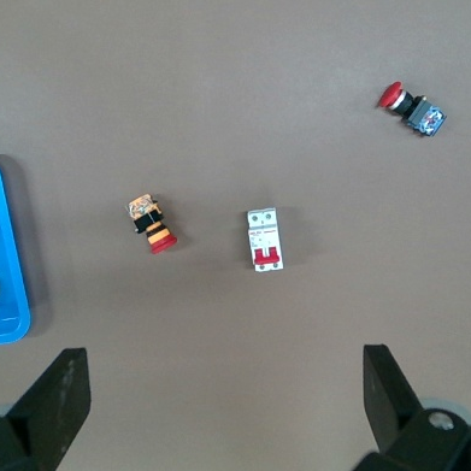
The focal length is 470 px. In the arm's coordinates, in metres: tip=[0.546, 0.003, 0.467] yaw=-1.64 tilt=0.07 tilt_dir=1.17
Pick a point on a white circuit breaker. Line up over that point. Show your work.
White circuit breaker: pixel (263, 222)
Going straight down, the gripper lands at: (269, 196)
Offset right in the picture ≈ -0.007 m
Offset up in the picture ≈ -0.029 m
Picture right, in the arm's axes = (cos(yaw), sin(yaw)) = (cos(-1.64), sin(-1.64)) = (-0.069, -0.998)
Picture up, in the arm's axes = (-sin(yaw), cos(yaw)) = (0.998, -0.069)
Move = offset right · picture right + offset up · picture up = -0.007 · (-0.069, -0.998) + (-0.029) · (0.998, -0.069) = (-0.028, 0.009) m
Goal = tip + move = (0.546, 0.003) + (-0.028, 0.009) = (0.518, 0.012) m
Length of the move = √((-0.028)² + 0.009²) = 0.029 m
Lined up already (within 0.02 m)? 0.029 ≥ 0.02, so no
